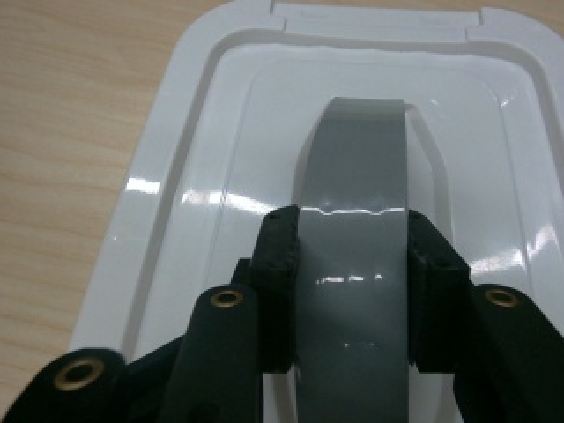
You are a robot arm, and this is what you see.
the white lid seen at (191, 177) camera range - 154 millimeters
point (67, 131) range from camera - 166 millimeters
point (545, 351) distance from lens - 54 millimeters
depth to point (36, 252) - 144 millimeters
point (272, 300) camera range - 74 millimeters
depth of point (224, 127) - 163 millimeters
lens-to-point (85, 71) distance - 179 millimeters
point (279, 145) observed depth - 158 millimeters
